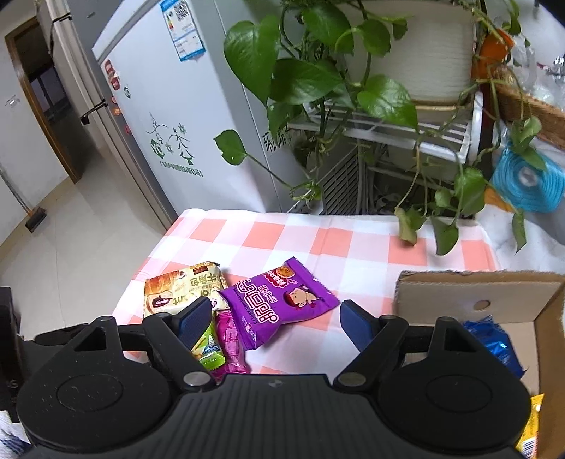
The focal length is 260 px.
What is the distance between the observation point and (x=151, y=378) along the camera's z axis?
53 millimetres

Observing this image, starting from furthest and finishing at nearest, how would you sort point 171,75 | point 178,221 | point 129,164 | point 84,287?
point 84,287 → point 129,164 → point 178,221 → point 171,75

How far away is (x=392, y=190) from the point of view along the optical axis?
0.701 meters

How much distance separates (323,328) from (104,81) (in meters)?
0.831

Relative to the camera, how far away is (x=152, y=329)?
8.1cm

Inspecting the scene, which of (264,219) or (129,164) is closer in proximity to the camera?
(264,219)

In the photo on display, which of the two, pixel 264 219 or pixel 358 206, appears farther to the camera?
pixel 358 206

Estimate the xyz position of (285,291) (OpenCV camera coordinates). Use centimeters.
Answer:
(1.2, 5.4, 28.4)

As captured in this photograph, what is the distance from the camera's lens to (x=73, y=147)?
8.769 ft

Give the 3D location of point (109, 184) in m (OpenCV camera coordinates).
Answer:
(-1.200, -0.414, 1.611)

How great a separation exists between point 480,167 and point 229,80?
349mm

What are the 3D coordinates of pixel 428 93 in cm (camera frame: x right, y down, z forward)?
(16.5, -15.9, 21.4)

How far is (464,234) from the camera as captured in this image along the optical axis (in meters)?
0.310

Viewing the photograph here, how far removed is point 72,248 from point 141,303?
1230mm

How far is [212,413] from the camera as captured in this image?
4.4cm

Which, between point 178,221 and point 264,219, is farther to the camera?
point 178,221

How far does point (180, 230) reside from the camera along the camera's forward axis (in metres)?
0.470

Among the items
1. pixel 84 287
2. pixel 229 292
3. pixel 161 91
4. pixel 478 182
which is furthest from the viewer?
pixel 84 287

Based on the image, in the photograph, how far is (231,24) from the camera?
0.255 m

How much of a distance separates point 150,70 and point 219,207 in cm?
31.9

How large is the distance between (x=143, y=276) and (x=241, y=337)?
0.791 ft

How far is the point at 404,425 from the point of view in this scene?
1.51 inches

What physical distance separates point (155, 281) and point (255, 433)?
0.317 metres
